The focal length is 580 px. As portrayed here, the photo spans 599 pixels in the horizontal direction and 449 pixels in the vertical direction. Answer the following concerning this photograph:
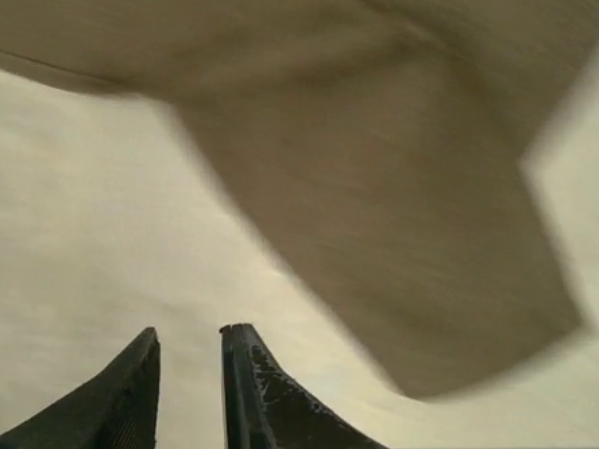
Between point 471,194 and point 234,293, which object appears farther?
point 234,293

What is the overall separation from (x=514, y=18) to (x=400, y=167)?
2.57 inches

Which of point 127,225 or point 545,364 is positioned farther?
point 127,225

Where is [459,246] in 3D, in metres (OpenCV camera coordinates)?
(0.063, 0.009, 0.243)

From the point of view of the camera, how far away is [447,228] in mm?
241

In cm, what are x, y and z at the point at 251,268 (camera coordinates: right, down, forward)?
(-2.3, 2.1, 27.0)

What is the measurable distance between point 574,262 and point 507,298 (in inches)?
1.10

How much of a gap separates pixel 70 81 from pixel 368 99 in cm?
13.9

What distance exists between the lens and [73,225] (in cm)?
28.9

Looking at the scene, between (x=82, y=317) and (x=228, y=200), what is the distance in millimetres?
116

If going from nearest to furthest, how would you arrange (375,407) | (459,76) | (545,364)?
(459,76) < (545,364) < (375,407)

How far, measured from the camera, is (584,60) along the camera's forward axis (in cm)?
21.1

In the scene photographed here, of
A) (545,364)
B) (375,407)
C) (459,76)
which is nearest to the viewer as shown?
(459,76)

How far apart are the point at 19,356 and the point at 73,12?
204mm

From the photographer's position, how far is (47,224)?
29.4 cm

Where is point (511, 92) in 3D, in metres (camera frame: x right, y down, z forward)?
(0.075, -0.047, 0.220)

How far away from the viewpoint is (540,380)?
253 mm

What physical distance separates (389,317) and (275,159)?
0.085 meters

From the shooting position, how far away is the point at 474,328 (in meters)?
0.252

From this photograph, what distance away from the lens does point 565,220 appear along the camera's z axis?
23.0 cm

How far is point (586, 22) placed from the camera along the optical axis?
208mm

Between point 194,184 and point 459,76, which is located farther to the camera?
point 194,184

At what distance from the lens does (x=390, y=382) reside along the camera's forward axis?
26.9 cm
